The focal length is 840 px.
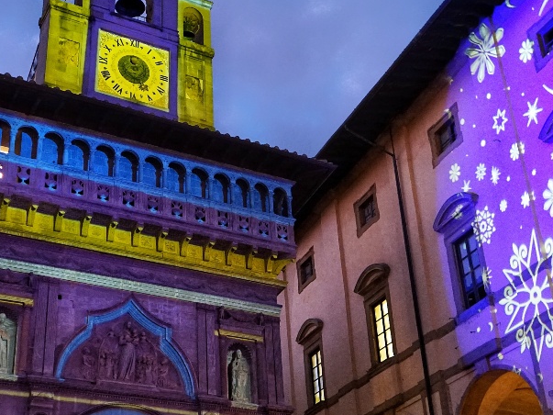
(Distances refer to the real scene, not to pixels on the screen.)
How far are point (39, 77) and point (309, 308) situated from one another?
40.3ft

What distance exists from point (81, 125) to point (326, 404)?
11942 mm

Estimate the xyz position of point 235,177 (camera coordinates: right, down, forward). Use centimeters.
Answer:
(-106, -76, 2150)

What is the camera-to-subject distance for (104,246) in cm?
1910

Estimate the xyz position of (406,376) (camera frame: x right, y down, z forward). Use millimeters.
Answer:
(3454, 4505, 22637)

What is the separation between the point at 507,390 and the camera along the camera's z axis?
67.1 ft

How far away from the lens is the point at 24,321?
17592 mm

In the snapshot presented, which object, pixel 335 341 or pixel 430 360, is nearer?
pixel 430 360

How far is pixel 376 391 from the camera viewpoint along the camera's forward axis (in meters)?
23.7

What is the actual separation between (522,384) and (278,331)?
19.9 feet

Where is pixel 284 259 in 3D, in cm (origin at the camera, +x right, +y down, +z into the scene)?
(20, 132, 2149)

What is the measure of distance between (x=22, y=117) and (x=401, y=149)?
437 inches

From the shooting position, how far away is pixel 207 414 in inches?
735

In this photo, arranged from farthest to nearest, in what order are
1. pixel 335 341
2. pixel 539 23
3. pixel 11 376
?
1. pixel 335 341
2. pixel 539 23
3. pixel 11 376

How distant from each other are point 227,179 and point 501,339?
761cm

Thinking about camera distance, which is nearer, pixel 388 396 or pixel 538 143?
pixel 538 143

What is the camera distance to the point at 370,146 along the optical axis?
1025 inches

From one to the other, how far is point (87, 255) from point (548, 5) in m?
12.1

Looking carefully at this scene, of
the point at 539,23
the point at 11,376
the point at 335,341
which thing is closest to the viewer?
the point at 11,376

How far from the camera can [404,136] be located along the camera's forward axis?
2487cm

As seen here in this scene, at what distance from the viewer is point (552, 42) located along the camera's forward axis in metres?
19.7

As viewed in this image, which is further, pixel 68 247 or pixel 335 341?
pixel 335 341

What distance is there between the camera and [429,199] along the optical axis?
2314 centimetres
